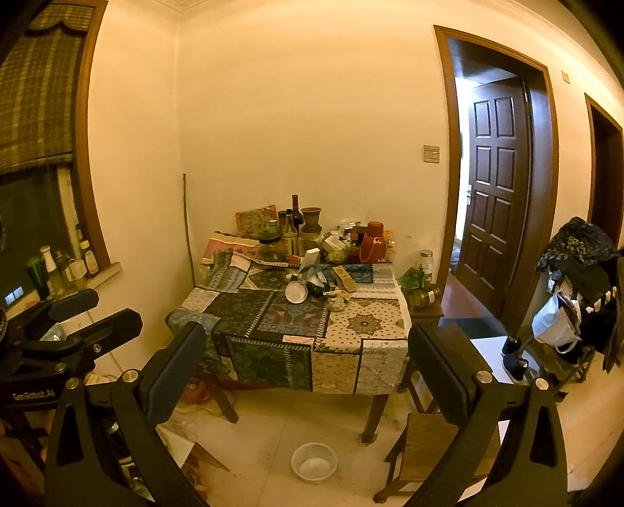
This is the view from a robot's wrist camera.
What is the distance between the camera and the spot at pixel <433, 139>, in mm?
973 mm.

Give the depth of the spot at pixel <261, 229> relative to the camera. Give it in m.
1.300 m.

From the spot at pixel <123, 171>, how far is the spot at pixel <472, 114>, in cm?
263.2 cm.

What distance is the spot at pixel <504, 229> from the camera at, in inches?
56.3 in.

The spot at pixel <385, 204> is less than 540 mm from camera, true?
No.

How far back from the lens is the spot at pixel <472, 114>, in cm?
148.4 cm.

